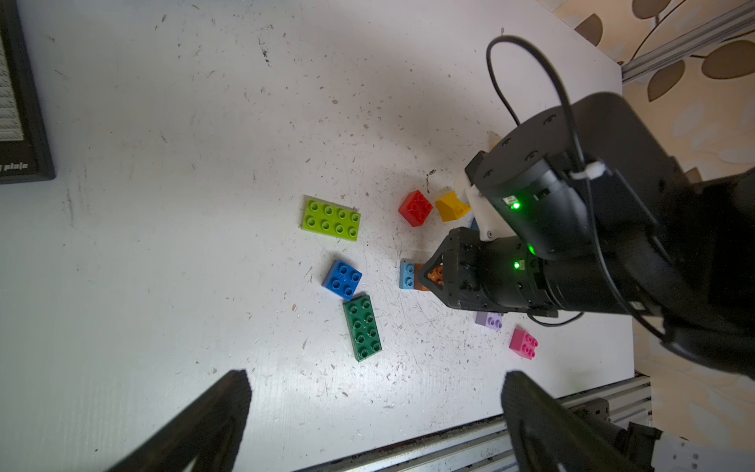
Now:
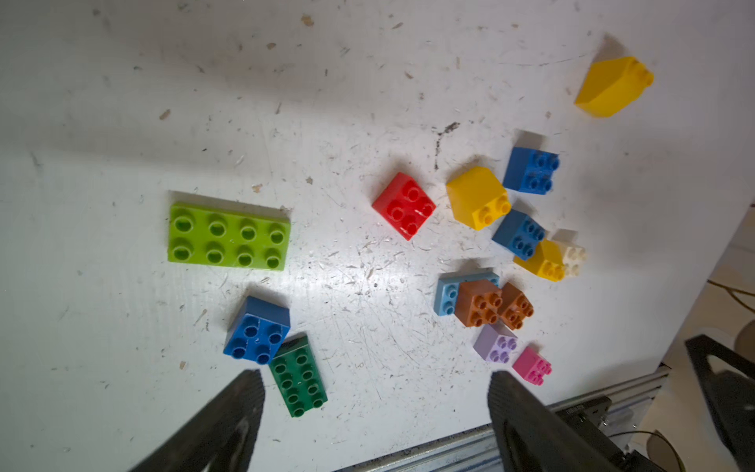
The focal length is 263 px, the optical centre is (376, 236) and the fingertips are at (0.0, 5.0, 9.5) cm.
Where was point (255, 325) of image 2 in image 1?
[345, 266]
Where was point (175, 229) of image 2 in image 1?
[309, 209]
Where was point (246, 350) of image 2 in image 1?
[340, 283]
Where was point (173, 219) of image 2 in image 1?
[308, 206]
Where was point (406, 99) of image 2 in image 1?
[409, 158]
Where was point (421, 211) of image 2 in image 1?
[424, 211]
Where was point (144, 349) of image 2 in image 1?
[275, 291]
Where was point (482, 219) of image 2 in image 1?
[459, 215]
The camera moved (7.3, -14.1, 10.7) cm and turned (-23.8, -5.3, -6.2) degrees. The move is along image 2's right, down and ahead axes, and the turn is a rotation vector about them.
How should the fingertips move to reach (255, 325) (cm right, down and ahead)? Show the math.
In image 1: (345, 266)
Lens distortion: small
Corrected for the turn = (345, 266) rotated by (23.8, 5.3, 6.2) degrees = (372, 152)
Parallax in y = 152 - 325 = -173 px
Pixels from centre = 152 - 236 = -84 px
Depth = (focal length × move down - pixels from centre × move ahead) / parallax = (263 × (-14.1) - (-84) × 10.7) / (-173) = (-3708.3 - (-898.8)) / (-173) = -2809.5 / (-173) = 16.2 cm
Right of the camera ≈ -7.4 cm
Down from the camera ≈ 5.1 cm
Offset = (right, down, depth) - fingertips = (-7.4, 5.1, 16.2) - (0.0, 5.0, 9.5) = (-7.4, 0.1, 6.7) cm
Between the fingers? no
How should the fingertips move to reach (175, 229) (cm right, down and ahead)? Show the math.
In image 1: (309, 209)
Lens distortion: small
Corrected for the turn = (309, 209) rotated by (23.8, 5.3, 6.2) degrees = (337, 81)
Parallax in x = 337 - 175 = 162 px
Pixels from centre = 337 - 376 = -39 px
Depth = (focal length × move right - pixels from centre × move ahead) / parallax = (263 × 7.3 - (-39) × 10.7) / 162 = (1919.9 - (-417.3)) / 162 = 2337.2 / 162 = 14.4 cm
Right of the camera = (x - centre x) × depth / focal length = (175 - 376) × 14.4 / 263 = -11.0 cm
Down from the camera = (y - centre y) × depth / focal length = (229 - 236) × 14.4 / 263 = -0.4 cm
Offset = (right, down, depth) - fingertips = (-11.0, -0.4, 14.4) - (0.0, 5.0, 9.5) = (-11.0, -5.4, 4.9) cm
Between the fingers? no
